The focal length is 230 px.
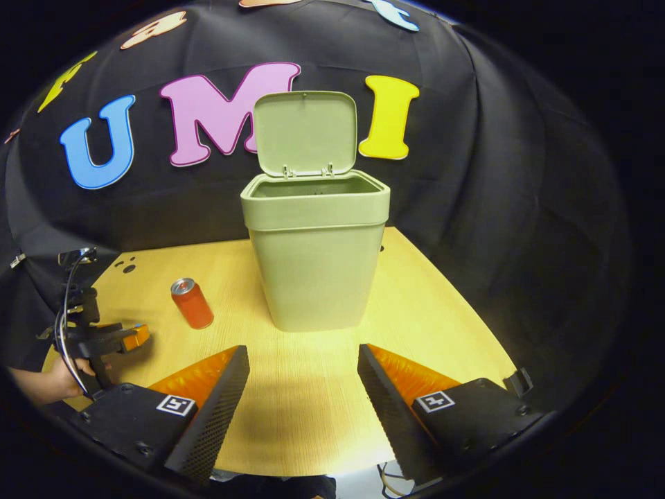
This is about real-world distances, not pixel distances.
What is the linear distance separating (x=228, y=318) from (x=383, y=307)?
1.100 ft

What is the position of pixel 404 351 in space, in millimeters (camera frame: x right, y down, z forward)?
(141, 211, 361)

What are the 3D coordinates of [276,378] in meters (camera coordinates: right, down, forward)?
(-0.085, 0.245, 0.306)

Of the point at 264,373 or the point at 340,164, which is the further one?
the point at 340,164

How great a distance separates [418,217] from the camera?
2.458 ft

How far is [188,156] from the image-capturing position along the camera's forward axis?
444 millimetres

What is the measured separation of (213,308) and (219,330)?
3.14 inches

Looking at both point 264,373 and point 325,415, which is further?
point 264,373

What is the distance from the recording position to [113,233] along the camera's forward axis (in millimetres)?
520

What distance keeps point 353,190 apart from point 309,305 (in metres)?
0.255

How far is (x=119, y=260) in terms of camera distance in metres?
0.588

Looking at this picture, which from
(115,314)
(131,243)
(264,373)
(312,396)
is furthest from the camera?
(131,243)

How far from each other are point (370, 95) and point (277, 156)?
0.328 m

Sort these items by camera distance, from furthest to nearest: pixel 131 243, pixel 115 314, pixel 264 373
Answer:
pixel 131 243, pixel 115 314, pixel 264 373

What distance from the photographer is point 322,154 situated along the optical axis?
395 millimetres

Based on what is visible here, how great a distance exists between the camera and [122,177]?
39.6cm

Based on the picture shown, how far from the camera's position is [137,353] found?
0.284m

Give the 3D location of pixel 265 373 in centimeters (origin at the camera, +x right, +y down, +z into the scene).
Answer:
(-10.5, 24.0, 31.2)

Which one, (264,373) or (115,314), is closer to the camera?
(264,373)

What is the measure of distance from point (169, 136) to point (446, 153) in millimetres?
804

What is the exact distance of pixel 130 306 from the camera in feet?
1.314

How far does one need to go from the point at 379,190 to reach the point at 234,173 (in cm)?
41.4

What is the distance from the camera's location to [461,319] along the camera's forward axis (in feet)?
1.386
